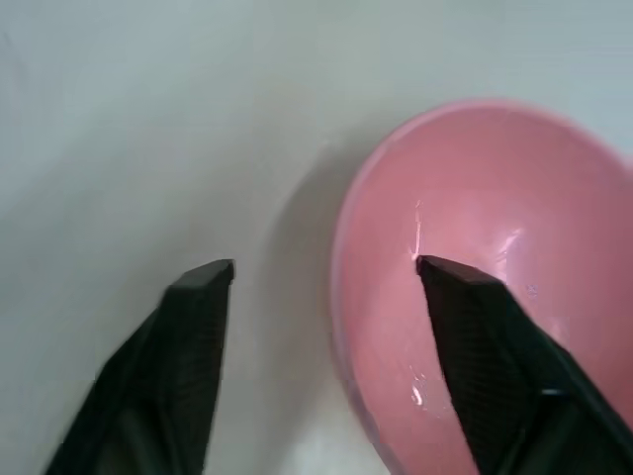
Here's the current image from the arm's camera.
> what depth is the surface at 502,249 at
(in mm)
Roughly 157 millimeters
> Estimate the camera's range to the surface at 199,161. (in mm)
Roughly 156 millimeters
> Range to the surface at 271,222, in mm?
Roughly 154 millimeters
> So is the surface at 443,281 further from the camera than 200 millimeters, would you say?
No
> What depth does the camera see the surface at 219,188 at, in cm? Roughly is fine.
Roughly 15 centimeters
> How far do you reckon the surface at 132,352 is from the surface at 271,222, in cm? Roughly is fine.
Roughly 9 centimeters
